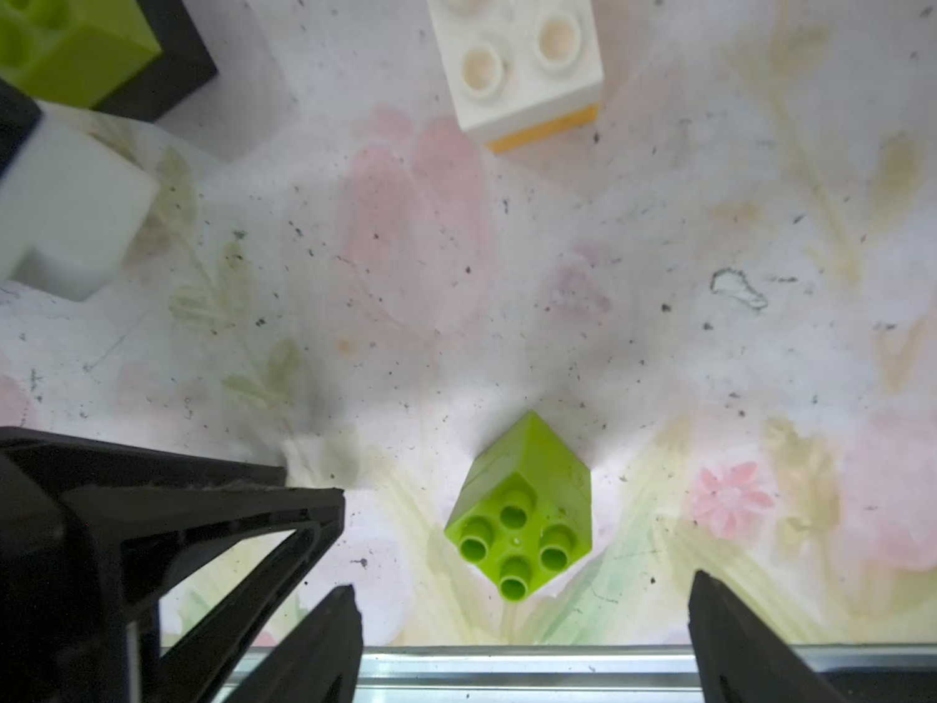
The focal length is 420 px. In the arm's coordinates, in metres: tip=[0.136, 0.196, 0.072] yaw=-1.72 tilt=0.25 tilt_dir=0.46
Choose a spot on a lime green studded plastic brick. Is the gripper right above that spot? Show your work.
Lime green studded plastic brick: at (518, 529)
Spot straight below the gripper: (536, 544)
Error right in the image ~ -0.005 m
Error up in the image ~ 0.004 m
Image right, in the arm's axes = (cos(yaw), sin(yaw)) = (cos(-1.72), sin(-1.72)) = (-0.149, -0.989)
Image up, in the arm's axes = (-sin(yaw), cos(yaw)) = (0.989, -0.149)
Move = error right * image right + error up * image up = -0.005 * (-0.149, -0.989) + 0.004 * (0.989, -0.149) = (0.005, 0.004) m
Goal = tip + move = (0.136, 0.196) + (0.005, 0.004) = (0.141, 0.200) m
Distance to move = sqrt(0.005**2 + 0.004**2) = 0.006 m
Lined up (within 0.02 m)? 0.006 < 0.02, so yes
